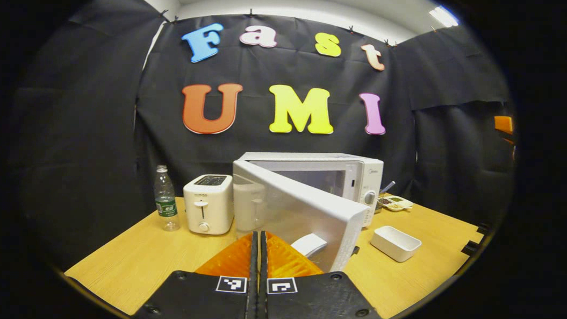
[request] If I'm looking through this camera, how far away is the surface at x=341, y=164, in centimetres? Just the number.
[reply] 41.9
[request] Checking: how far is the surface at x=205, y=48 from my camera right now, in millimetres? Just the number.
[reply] 687
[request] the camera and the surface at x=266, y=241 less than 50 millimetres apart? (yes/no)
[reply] no
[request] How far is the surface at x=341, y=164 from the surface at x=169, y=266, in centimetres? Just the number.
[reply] 48.4
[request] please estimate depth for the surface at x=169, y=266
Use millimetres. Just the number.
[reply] 227
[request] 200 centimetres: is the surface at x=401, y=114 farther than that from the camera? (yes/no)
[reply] no
